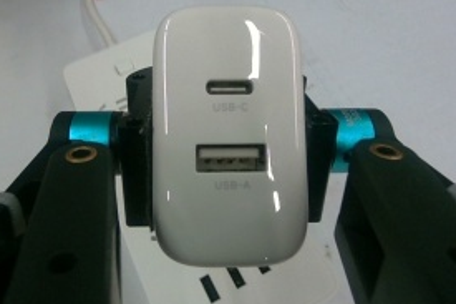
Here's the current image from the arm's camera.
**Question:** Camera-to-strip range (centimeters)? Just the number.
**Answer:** 25.5

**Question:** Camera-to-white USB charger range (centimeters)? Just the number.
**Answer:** 8.2

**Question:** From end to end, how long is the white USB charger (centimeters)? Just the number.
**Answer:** 6.0

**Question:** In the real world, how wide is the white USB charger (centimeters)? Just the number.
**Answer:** 3.4

